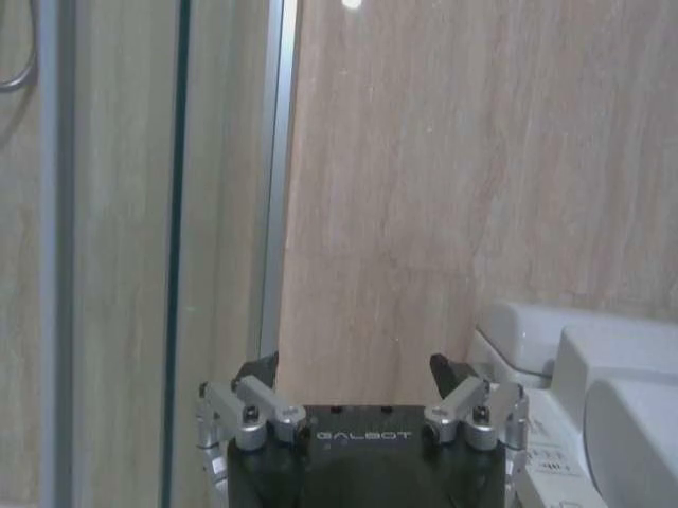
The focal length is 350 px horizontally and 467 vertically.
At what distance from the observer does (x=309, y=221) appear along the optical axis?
649mm

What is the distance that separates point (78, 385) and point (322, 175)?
46.0 centimetres

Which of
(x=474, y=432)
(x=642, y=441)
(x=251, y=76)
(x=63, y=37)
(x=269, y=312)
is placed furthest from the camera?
(x=269, y=312)

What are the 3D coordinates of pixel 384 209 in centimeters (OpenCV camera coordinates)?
(7.3, -7.5, 65.1)

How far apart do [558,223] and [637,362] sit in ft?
0.994

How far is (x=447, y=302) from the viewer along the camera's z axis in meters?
0.676

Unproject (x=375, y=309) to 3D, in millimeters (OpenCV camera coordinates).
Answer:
(59, 70, 671)

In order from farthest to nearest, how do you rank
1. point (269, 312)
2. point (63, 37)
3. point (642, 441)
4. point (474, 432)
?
point (269, 312) > point (642, 441) > point (63, 37) > point (474, 432)

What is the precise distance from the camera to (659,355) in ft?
1.396

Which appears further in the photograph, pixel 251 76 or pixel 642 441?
pixel 251 76

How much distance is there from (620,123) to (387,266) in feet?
1.587

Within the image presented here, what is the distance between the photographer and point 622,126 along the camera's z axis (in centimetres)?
64.6

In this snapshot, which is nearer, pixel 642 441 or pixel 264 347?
pixel 642 441

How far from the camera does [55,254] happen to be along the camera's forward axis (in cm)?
25.1

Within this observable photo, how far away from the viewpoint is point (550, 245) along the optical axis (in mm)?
671

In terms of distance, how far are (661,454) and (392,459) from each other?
345mm

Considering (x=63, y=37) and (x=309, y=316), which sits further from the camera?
(x=309, y=316)

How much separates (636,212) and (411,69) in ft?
1.601

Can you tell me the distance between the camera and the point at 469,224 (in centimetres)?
66.0

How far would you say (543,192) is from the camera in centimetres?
65.7

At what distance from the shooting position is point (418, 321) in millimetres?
677

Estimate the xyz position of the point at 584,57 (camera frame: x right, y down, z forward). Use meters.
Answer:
(0.439, -0.283, 0.628)

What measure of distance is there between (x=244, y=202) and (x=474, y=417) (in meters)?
0.514
